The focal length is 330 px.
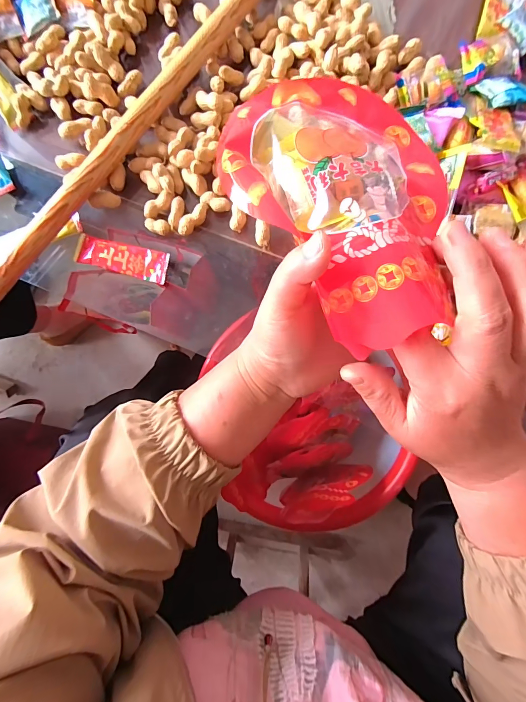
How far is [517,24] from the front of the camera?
0.339 metres

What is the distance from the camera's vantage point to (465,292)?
168 mm

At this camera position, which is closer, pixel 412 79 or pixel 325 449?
pixel 412 79

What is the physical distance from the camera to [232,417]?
24.5 centimetres

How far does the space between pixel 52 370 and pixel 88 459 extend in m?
0.735

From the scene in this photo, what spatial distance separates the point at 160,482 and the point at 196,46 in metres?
0.421

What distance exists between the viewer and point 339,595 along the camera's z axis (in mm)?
783

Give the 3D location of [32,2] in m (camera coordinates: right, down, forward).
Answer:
(-0.263, -0.397, 0.349)

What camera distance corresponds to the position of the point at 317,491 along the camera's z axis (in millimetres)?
506

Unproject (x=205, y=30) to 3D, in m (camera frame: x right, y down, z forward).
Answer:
(-0.060, -0.336, 0.327)

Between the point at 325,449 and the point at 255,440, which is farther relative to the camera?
the point at 325,449

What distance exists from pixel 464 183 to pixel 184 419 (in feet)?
1.150

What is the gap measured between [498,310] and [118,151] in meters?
0.371

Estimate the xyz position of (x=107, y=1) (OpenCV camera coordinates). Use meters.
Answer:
(-0.178, -0.399, 0.353)

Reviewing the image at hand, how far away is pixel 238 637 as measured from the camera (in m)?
0.285

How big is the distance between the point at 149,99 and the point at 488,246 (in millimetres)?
350

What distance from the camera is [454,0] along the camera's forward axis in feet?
1.948

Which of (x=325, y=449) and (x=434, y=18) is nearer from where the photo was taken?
(x=325, y=449)

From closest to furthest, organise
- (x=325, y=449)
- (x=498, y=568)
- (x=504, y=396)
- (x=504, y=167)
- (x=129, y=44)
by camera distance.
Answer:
(x=504, y=396) → (x=498, y=568) → (x=504, y=167) → (x=129, y=44) → (x=325, y=449)

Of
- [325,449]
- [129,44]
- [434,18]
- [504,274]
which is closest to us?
[504,274]

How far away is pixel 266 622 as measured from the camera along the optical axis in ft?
1.007

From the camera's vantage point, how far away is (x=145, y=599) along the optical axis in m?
0.274

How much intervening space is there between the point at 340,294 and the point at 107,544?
0.225 metres
